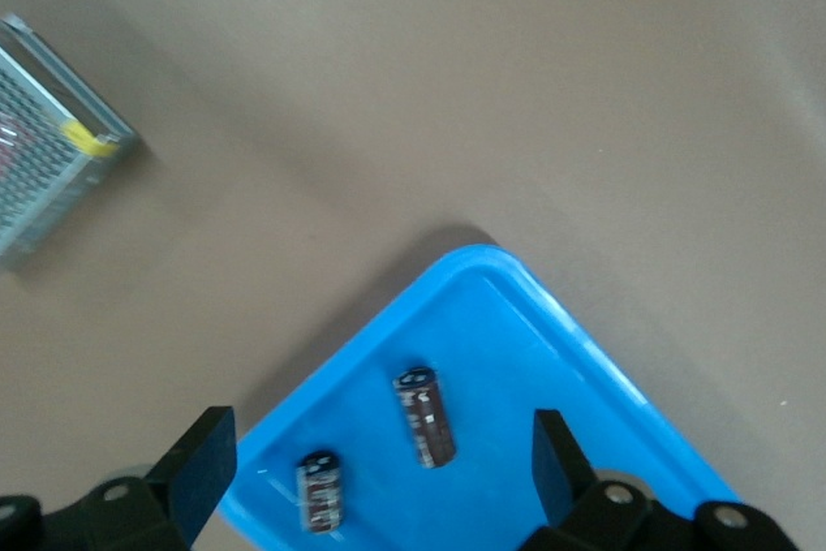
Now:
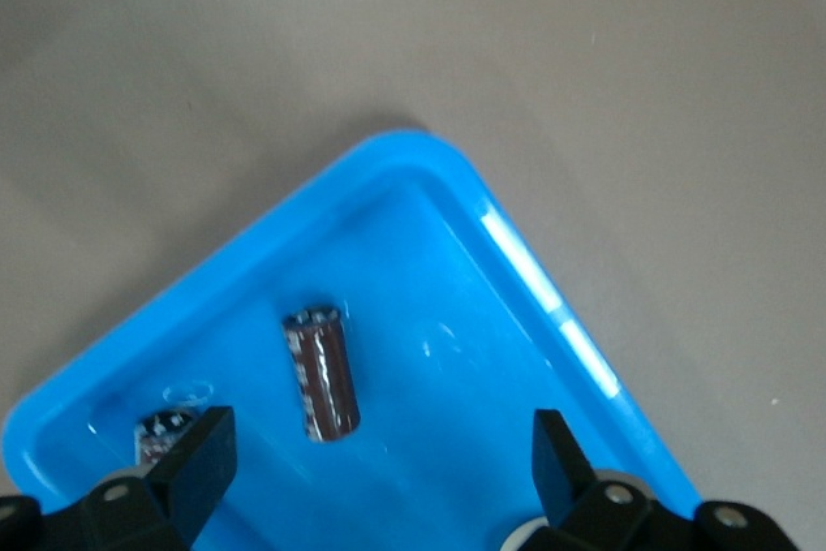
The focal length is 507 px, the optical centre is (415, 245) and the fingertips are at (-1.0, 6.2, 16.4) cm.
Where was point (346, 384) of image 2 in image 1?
[443, 424]
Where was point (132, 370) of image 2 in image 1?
[290, 431]
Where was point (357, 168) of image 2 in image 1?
[439, 276]
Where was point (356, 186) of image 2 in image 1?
[439, 288]
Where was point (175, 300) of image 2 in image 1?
[323, 379]
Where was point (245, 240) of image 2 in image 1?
[367, 334]
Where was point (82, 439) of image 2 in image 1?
[258, 480]
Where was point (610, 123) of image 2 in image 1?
[622, 210]
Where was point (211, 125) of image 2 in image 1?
[329, 248]
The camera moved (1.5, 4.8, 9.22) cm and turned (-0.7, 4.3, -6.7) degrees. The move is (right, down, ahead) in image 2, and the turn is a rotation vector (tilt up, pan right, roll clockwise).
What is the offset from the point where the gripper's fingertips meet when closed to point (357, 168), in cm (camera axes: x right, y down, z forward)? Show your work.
In image 1: (439, 276)
Lens distortion: small
Without the rotation = (439, 276) rotated by (0.7, -4.3, 6.7) degrees = (398, 270)
Shift in y = 270 - 168 = 102 px
Pixels from centre = 270 - 245 = 25 px
Depth = (focal length * move down - pixels from centre * move ahead) / shift = (507 * 4.8 - 25 * 9.22) / 102 = (2433.6 - 230.5) / 102 = 2203.1 / 102 = 21.6 cm
Right of the camera = (x - centre x) * depth / focal length = (357 - 415) * 21.6 / 507 = -2.5 cm
Down from the camera = (y - centre y) * depth / focal length = (168 - 245) * 21.6 / 507 = -3.3 cm
From the fingertips = (right, down, depth) - fingertips = (-2.5, -3.3, 21.6) - (-1.0, 6.2, 16.4) = (-1.5, -9.5, 5.2) cm
Would closing now pinch that exact spot? no
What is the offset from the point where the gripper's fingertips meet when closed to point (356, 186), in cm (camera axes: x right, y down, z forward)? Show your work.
In image 1: (439, 288)
Lens distortion: small
Without the rotation = (439, 288) rotated by (0.7, -4.3, 6.7) degrees = (396, 282)
Shift in y = 282 - 186 = 96 px
Pixels from centre = 282 - 245 = 37 px
Depth = (focal length * move down - pixels from centre * move ahead) / shift = (507 * 4.8 - 37 * 9.22) / 96 = (2433.6 - 341.14) / 96 = 2092.46 / 96 = 21.8 cm
Right of the camera = (x - centre x) * depth / focal length = (356 - 415) * 21.8 / 507 = -2.5 cm
Down from the camera = (y - centre y) * depth / focal length = (186 - 245) * 21.8 / 507 = -2.5 cm
From the fingertips = (right, down, depth) - fingertips = (-2.5, -2.5, 21.8) - (-1.0, 6.2, 16.4) = (-1.5, -8.7, 5.4) cm
Would closing now pinch that exact spot? no
